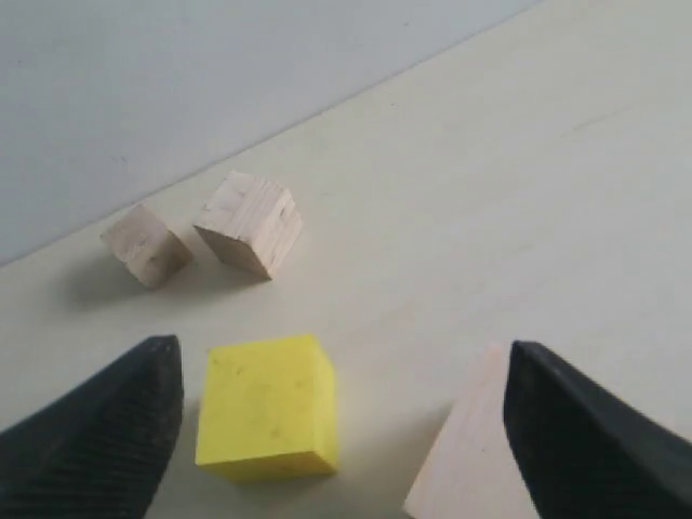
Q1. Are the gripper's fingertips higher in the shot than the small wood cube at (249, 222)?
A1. No

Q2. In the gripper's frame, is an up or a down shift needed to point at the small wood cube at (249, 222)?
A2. Down

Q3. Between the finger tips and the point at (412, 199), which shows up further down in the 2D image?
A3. The finger tips

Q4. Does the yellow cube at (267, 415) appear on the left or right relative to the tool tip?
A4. Left

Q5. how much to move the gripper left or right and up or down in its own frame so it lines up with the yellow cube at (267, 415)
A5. Left by 40 mm, down by 107 mm

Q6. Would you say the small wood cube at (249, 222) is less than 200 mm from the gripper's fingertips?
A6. No

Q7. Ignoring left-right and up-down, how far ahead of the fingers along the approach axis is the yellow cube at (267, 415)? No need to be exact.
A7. 119 mm

